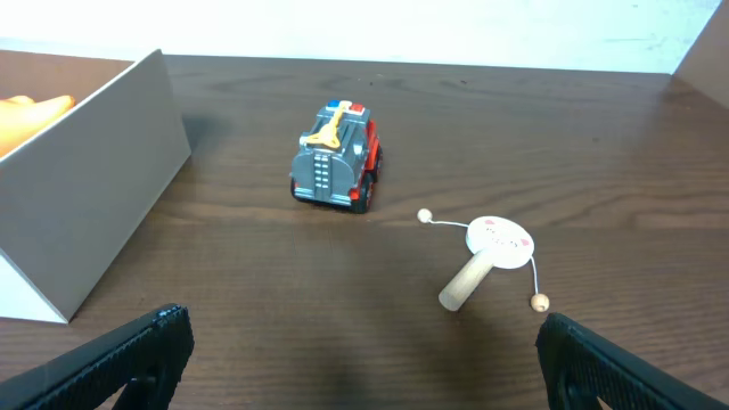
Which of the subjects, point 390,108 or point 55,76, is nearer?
point 55,76

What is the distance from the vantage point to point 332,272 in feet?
0.849

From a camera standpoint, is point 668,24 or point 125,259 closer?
point 125,259

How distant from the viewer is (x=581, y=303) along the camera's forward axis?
0.250m

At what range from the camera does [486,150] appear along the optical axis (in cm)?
38.7

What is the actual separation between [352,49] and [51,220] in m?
0.458

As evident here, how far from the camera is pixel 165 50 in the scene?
54.5cm

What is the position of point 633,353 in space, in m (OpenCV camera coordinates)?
(0.167, 0.092, 0.225)

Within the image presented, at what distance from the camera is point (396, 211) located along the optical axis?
1.019ft

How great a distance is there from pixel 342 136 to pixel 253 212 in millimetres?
97

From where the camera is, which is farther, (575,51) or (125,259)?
(575,51)

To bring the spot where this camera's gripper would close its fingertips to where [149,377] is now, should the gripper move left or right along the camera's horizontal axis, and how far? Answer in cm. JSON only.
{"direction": "left", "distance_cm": 4.7}

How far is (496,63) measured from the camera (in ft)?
1.881

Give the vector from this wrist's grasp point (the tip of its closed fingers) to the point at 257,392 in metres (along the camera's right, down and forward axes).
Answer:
(-0.055, 0.066, 0.102)

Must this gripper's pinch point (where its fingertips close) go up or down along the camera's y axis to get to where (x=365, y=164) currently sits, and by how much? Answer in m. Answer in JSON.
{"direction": "up", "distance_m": 0.066}

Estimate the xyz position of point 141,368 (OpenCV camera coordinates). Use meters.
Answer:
(-0.047, 0.035, 0.078)

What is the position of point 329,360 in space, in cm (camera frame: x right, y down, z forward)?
(-1.8, 9.0, 21.1)

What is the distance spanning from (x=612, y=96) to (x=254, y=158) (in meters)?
0.488

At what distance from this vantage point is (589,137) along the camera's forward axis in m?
0.422

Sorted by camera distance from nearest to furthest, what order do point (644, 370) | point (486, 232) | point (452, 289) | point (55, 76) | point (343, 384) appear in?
1. point (644, 370)
2. point (343, 384)
3. point (452, 289)
4. point (486, 232)
5. point (55, 76)

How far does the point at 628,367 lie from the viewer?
0.066 metres

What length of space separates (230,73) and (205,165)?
213mm

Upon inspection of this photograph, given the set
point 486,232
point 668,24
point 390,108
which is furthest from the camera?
point 668,24

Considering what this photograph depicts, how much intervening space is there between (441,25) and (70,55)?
1.464ft

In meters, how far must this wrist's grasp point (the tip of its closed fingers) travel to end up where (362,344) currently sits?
0.135

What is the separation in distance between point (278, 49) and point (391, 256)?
1.356 feet

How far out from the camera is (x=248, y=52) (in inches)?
21.69
